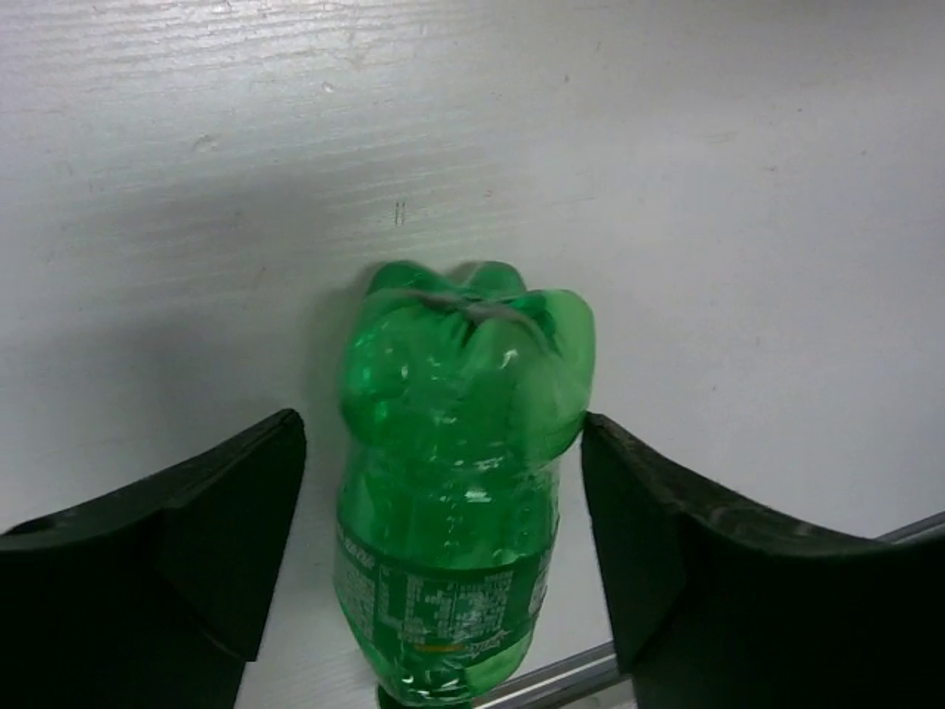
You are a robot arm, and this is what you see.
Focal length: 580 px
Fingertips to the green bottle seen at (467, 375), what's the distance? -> roughly 1.3 inches
